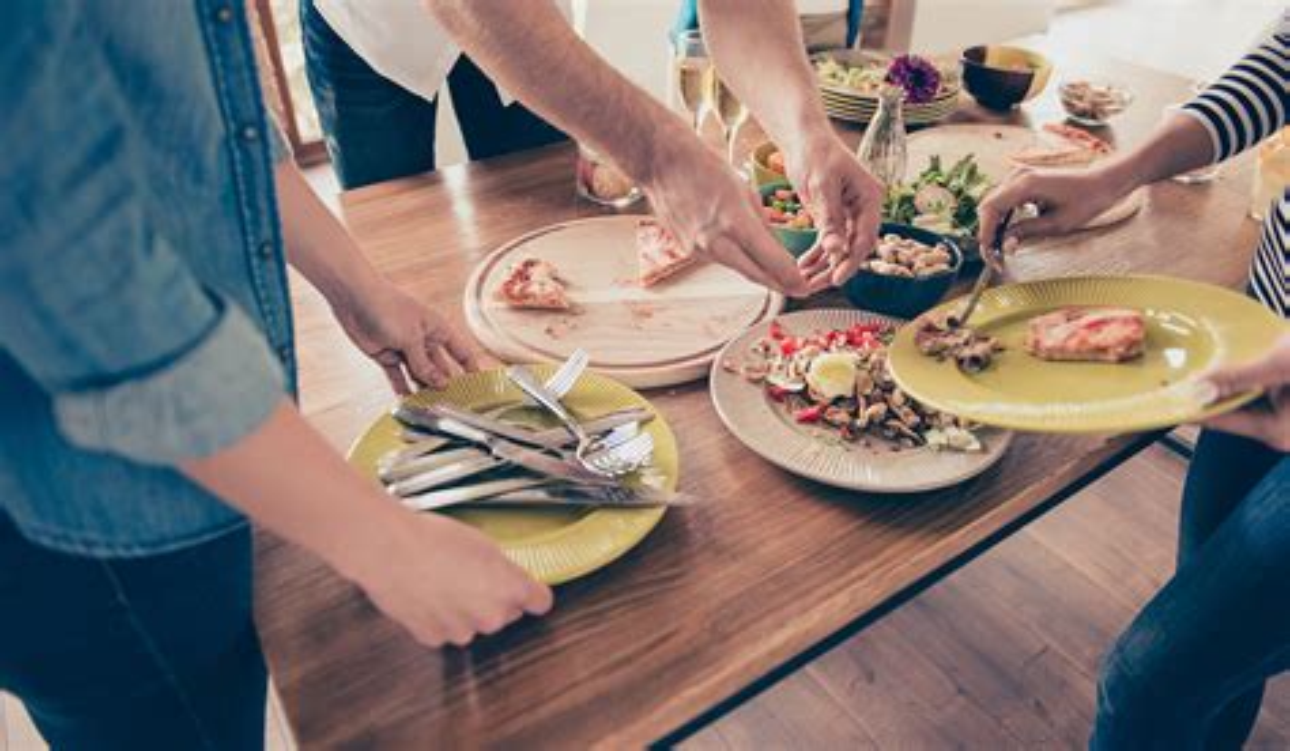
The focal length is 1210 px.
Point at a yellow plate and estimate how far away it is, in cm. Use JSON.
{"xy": [545, 526], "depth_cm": 95.4}
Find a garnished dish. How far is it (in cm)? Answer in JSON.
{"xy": [847, 387], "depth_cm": 107.7}
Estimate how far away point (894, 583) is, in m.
0.929
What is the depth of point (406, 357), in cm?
109.0
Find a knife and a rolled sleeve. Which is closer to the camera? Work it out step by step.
Knife: at (545, 496), depth: about 95.1 cm
Rolled sleeve: at (180, 401), depth: about 69.8 cm
Compare the depths: 69.8 < 95.1
Closer to the camera: rolled sleeve
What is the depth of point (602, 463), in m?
0.982
